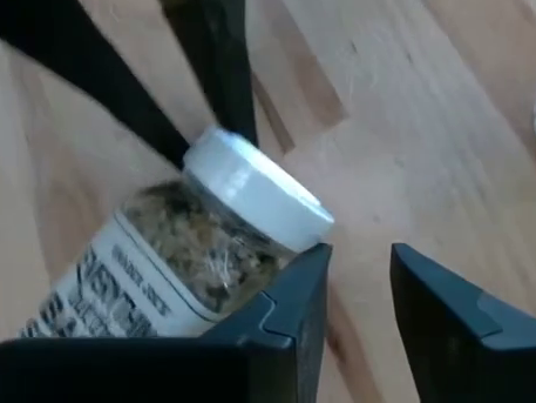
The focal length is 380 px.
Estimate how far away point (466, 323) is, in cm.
6.2
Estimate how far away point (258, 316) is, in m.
0.064
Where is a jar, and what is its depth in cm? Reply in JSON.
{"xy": [192, 221], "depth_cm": 9.6}
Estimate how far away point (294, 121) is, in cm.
14.7
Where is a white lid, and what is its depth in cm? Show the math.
Position in the image: (244, 179)
Opposite edges: (197, 141), (319, 240)
Span in pixels = sqrt((319 - 197)**2 + (240 - 141)**2) = 157 px
Physical span ~ 4.2 cm
Depth = focal length * physical span / span in pixels = 380 * 4.2 / 157 = 10.2 cm
